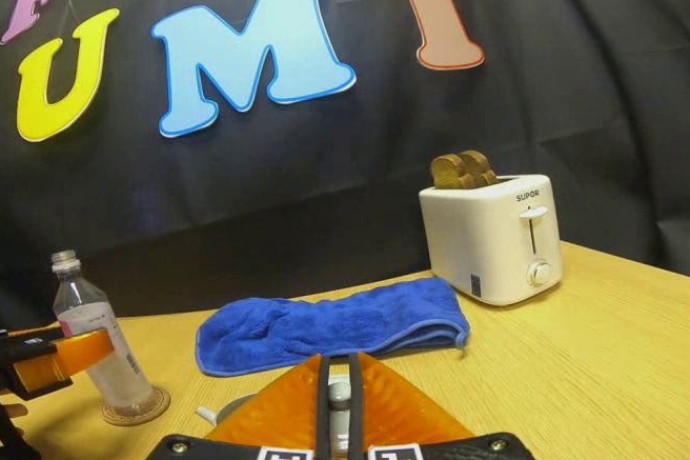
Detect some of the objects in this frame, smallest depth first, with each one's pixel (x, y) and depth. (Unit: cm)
- white toaster: [499, 243], 32.8 cm
- blue towel: [249, 335], 36.1 cm

